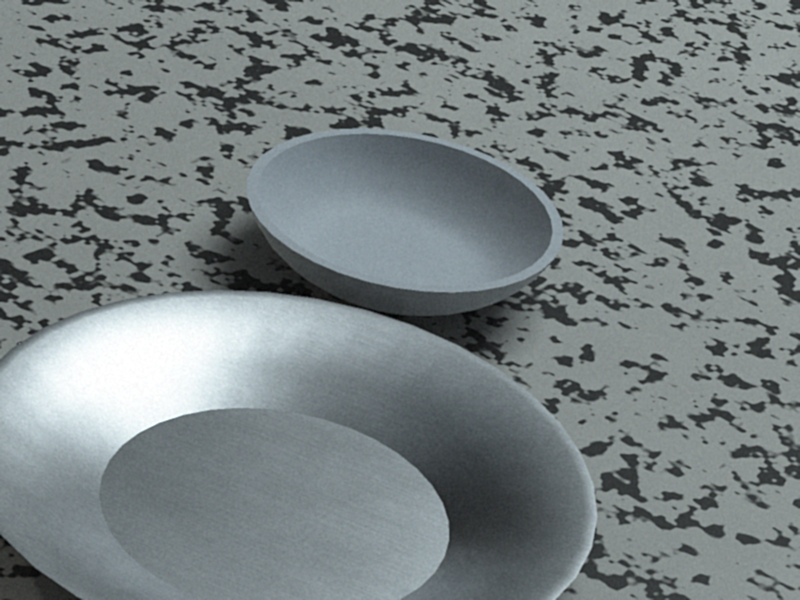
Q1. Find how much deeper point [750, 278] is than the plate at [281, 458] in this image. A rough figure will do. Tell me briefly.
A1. Around 121 mm deeper.

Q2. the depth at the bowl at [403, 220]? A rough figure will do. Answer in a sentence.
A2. It's about 772 mm away.

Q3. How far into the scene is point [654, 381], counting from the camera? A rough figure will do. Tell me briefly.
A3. Estimated at 729 mm.

